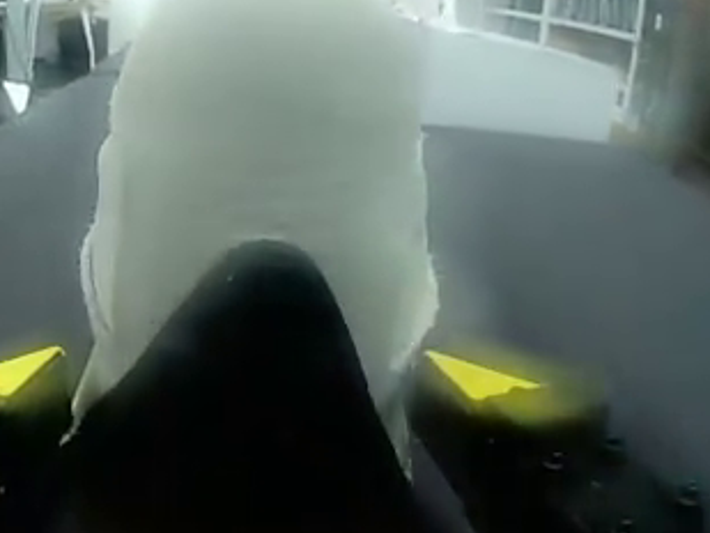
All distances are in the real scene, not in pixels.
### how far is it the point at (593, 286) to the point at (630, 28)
~351.2 cm.

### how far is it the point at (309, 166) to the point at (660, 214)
~39.0 cm.

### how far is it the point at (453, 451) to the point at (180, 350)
~5.5 cm.

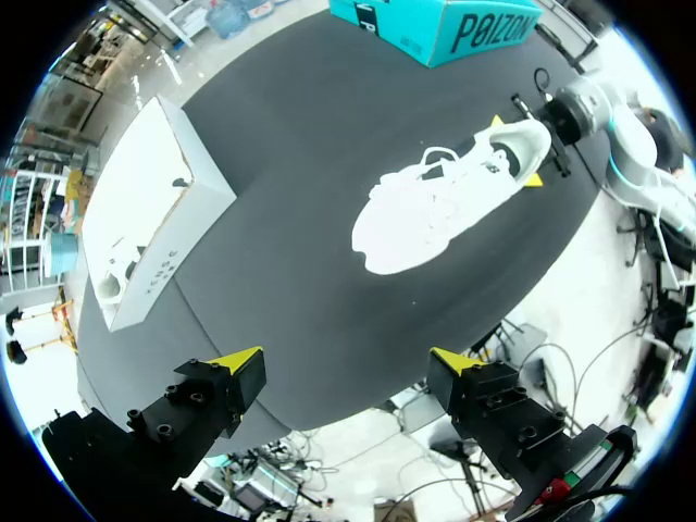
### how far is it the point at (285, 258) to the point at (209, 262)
~13.6 cm.

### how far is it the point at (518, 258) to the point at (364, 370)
~29.1 cm.

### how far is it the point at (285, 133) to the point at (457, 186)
~25.4 cm.

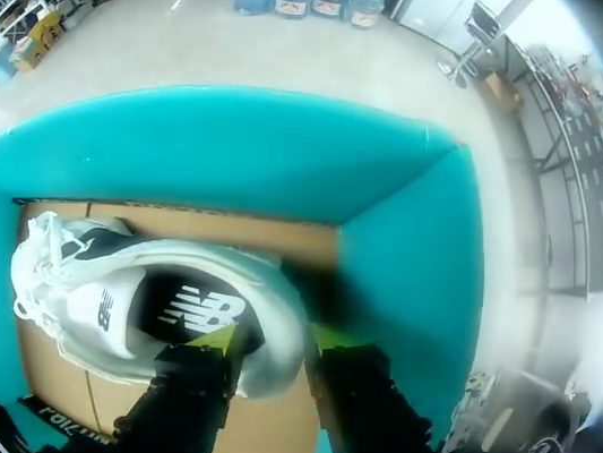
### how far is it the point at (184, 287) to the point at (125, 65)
~32.6 cm.

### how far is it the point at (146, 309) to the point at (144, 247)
~6.7 cm.

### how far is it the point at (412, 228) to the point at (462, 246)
~3.4 cm.

